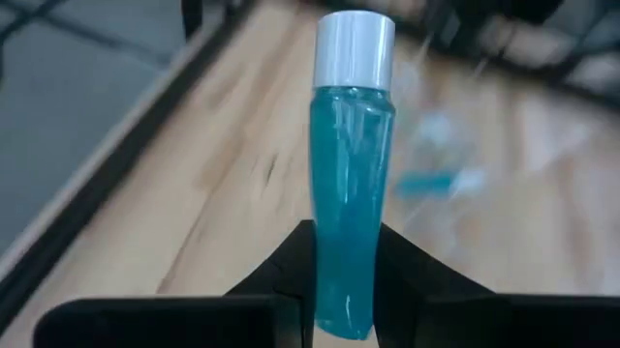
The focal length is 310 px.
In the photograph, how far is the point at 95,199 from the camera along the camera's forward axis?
0.317 metres

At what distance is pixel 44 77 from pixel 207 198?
5.174ft

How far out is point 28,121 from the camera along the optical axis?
4.198ft

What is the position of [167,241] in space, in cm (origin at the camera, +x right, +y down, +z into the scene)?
(-14.5, 6.4, 31.3)

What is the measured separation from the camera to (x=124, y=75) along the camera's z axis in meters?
1.470

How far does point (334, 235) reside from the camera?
84mm

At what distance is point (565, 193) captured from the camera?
0.441 m

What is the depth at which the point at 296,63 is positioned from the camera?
48.1cm

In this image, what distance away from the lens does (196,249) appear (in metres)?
0.314

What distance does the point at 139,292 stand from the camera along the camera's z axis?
0.937ft

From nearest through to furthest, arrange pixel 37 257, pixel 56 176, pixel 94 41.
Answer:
pixel 37 257 < pixel 56 176 < pixel 94 41

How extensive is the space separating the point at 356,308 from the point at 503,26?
0.653m

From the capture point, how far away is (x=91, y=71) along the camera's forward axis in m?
1.452

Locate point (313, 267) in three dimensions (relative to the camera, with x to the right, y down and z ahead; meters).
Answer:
(0.000, 0.021, 0.074)

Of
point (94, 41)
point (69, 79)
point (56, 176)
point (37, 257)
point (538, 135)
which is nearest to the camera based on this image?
point (37, 257)

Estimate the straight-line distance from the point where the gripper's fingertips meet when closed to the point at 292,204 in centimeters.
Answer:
25.2

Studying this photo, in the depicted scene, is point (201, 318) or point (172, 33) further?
point (172, 33)

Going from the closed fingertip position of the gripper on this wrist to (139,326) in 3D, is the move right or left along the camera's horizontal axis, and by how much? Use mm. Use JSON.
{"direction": "left", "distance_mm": 30}

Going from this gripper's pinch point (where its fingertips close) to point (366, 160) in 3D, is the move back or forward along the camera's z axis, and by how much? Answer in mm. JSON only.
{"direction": "back", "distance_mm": 28}

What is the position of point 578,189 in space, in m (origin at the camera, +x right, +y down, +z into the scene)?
(0.387, 0.019, 0.450)

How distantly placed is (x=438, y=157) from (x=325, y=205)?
38.7 cm

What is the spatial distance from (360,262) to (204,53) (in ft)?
1.471

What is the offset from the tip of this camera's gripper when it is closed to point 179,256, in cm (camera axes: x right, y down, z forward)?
(-14.0, 5.9, 19.8)

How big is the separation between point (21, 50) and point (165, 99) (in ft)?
5.355

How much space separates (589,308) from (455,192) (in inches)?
15.86

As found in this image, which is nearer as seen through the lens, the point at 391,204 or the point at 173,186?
the point at 173,186
